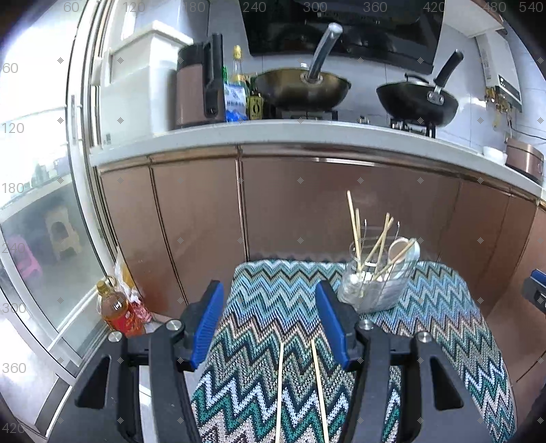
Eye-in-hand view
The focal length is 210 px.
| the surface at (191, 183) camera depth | 48 centimetres |
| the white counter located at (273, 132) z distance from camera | 39 centimetres |
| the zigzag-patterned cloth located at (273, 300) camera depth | 41 centimetres |
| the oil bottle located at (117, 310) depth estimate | 62 centimetres |
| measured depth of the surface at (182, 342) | 7 centimetres |
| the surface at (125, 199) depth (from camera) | 54 centimetres |
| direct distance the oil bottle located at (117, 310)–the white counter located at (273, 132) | 82 centimetres |
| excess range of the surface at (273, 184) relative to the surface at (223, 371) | 19 centimetres |
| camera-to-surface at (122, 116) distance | 42 centimetres |
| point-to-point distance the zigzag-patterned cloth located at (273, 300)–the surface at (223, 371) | 18 centimetres |
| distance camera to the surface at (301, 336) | 33 centimetres |
